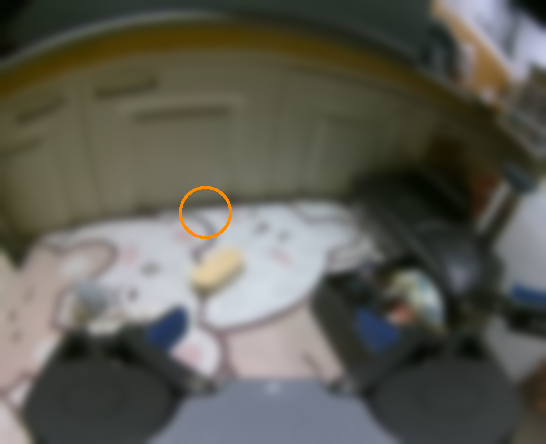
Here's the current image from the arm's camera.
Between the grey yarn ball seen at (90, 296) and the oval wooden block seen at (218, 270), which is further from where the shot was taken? the oval wooden block
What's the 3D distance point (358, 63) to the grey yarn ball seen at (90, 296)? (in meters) 0.56 meters
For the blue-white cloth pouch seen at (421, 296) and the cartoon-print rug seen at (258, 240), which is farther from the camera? the cartoon-print rug
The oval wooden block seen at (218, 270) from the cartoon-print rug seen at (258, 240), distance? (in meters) 0.12 meters
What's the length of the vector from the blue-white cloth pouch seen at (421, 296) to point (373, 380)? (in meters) 0.29 meters
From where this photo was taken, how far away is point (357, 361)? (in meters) 0.26 meters
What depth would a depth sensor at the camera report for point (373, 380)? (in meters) 0.06 meters
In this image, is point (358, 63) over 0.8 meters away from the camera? no
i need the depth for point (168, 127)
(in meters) 0.36 meters
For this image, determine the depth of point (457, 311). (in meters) 0.31 meters
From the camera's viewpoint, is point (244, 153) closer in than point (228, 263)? no
